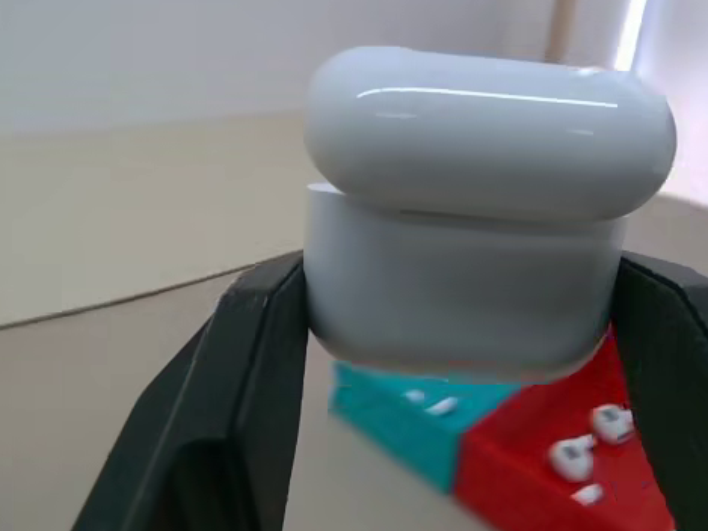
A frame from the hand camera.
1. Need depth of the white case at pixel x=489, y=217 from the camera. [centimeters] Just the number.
8.4
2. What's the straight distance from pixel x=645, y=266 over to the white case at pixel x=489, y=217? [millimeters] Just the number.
25
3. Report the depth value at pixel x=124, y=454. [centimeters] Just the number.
6.4
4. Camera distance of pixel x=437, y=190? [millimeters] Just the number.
79
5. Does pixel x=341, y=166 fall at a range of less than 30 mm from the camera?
no
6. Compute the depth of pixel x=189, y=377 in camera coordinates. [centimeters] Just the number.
6.8
